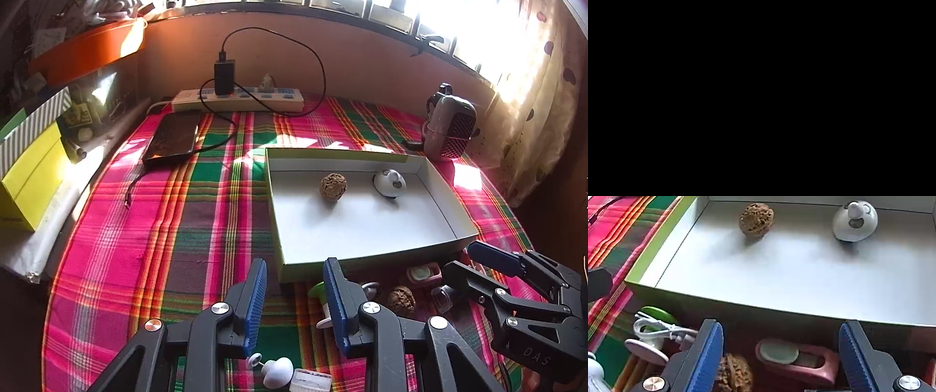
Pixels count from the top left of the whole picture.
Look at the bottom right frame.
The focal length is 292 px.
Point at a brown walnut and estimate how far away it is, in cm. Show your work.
Location: (755, 219)
Edge pixels: (743, 233), (769, 206)
Span in pixels = sqrt((769 - 743)**2 + (233 - 206)**2) = 37 px
True span ~ 3.2 cm
Distance = focal length * true span / span in pixels = 292 * 3.2 / 37 = 25.3 cm
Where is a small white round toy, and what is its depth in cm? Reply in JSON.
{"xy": [855, 221], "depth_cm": 23.4}
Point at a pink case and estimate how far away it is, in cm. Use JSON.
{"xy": [799, 358], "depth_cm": 16.1}
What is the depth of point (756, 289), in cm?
22.4
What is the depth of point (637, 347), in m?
0.17
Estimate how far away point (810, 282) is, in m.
0.22
